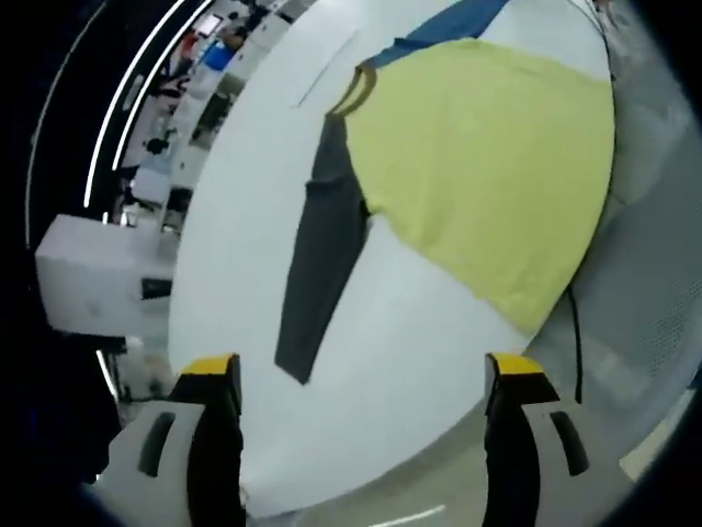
camera to point <426, 116> distance pls
Measure in centimetres. Roughly is fine. Leave out the unit. Answer: 27
Find the depth of point <264, 155>. Measure in centimetres. Roughly is fine. Leave out the unit. Answer: 48
Which object, point <508, 307> or point <411, 190>, has more distance to the camera? Answer: point <411, 190>
Find the real distance, not the image one, between point <418, 342> and point <426, 116>. Measure in centimetres. Roughly is fine. Leave out the unit. Answer: 29
